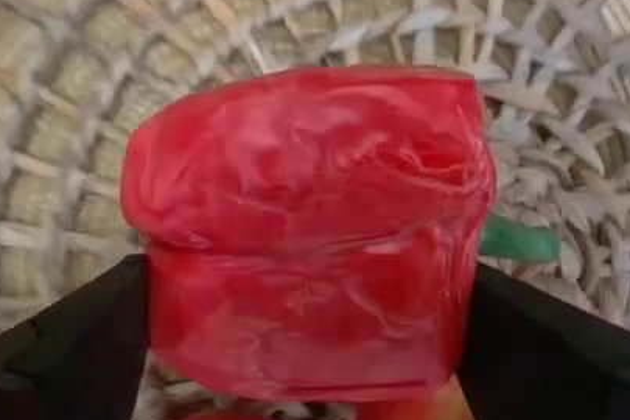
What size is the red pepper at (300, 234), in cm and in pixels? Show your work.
Physical size: about 6.1 cm
Edges: (143, 234), (478, 234)
Apparent size = 478 - 143 = 335 px
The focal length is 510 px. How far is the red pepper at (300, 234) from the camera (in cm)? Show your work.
Depth = focal length * physical size / apparent size = 510 * 6.1 / 335 = 9.3 cm
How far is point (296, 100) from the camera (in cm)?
8.6
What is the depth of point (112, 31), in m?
0.160
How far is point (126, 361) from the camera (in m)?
0.090
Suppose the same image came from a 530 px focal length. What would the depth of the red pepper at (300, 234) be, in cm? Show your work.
Depth = focal length * physical size / apparent size = 530 * 6.1 / 335 = 9.7 cm
